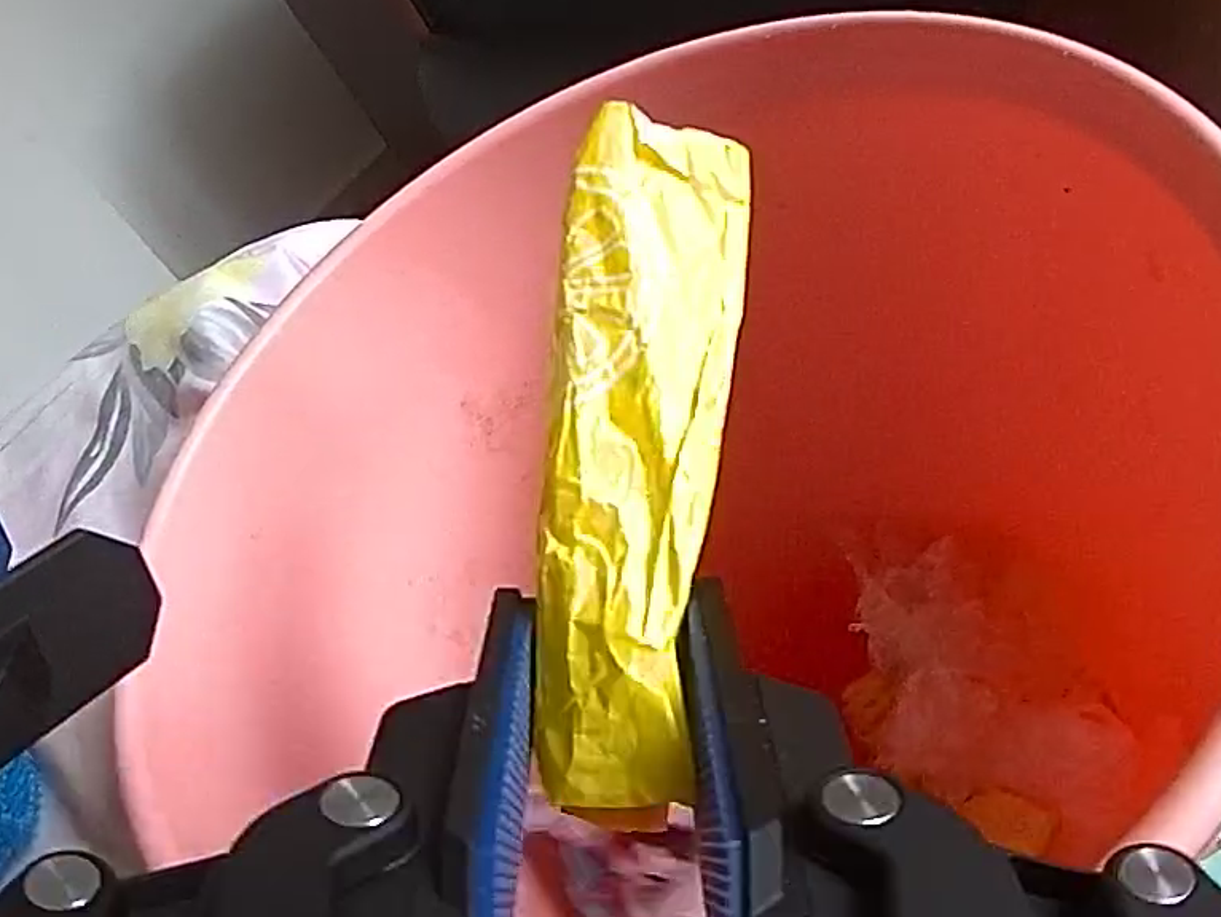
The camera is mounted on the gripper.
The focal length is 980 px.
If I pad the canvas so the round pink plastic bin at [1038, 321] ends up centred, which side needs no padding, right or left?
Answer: left
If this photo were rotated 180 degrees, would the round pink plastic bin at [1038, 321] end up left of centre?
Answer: yes
